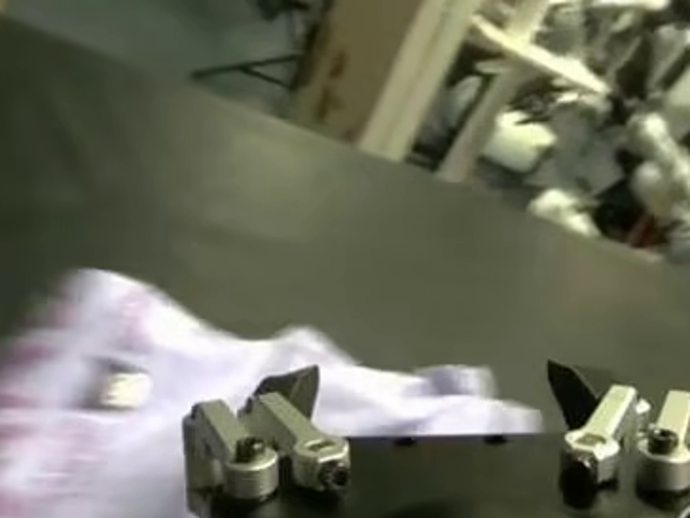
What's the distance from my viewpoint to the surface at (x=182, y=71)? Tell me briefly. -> 2.38m or so.
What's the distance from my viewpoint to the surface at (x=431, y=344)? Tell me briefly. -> 0.42m or so.
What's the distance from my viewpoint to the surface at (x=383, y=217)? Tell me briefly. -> 0.53m or so.
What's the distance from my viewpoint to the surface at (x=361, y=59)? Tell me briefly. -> 1.48m or so.
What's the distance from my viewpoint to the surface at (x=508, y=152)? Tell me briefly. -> 2.89m or so.
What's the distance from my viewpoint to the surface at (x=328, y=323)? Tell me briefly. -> 0.40m or so.
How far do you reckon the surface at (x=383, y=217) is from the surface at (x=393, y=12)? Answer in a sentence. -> The distance is about 0.95m.
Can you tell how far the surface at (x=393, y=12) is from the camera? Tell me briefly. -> 1.33m or so.
